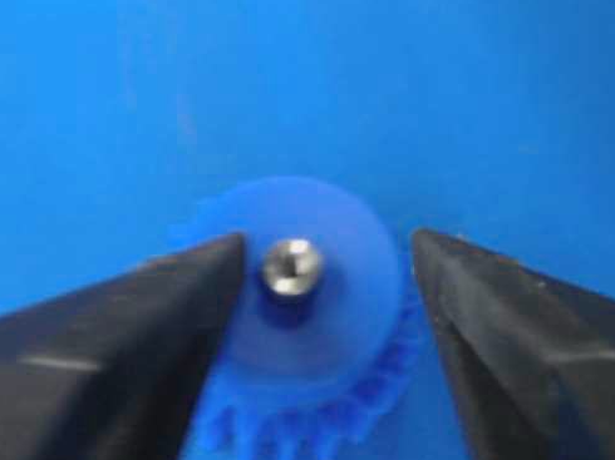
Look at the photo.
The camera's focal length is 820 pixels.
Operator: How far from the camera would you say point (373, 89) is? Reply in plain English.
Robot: The range from the camera to point (373, 89) is 22.4 cm.
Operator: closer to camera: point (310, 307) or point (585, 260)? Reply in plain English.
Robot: Of point (310, 307) and point (585, 260), the camera is closer to point (310, 307).
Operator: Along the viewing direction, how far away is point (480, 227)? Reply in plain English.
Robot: The camera is separated from point (480, 227) by 21.0 cm.
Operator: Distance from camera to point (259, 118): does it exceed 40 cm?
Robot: Nope.
